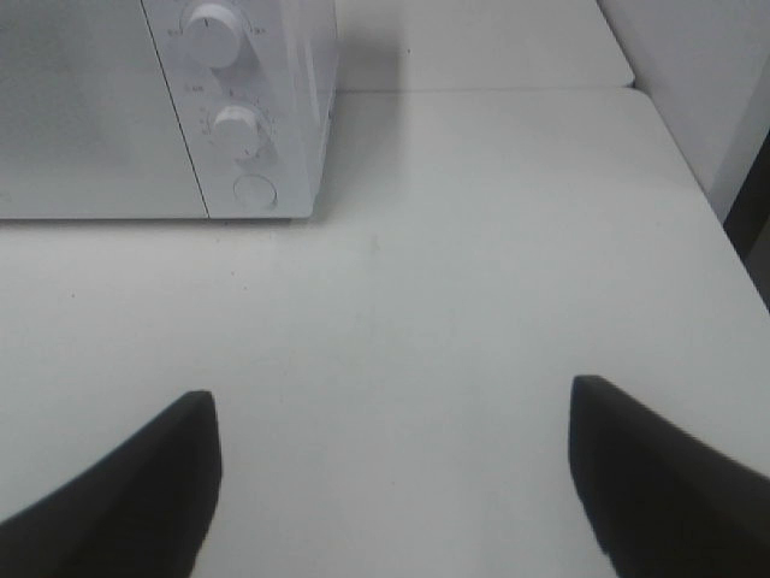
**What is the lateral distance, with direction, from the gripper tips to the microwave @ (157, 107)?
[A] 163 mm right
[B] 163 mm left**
B

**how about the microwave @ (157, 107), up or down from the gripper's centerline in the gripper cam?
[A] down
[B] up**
B

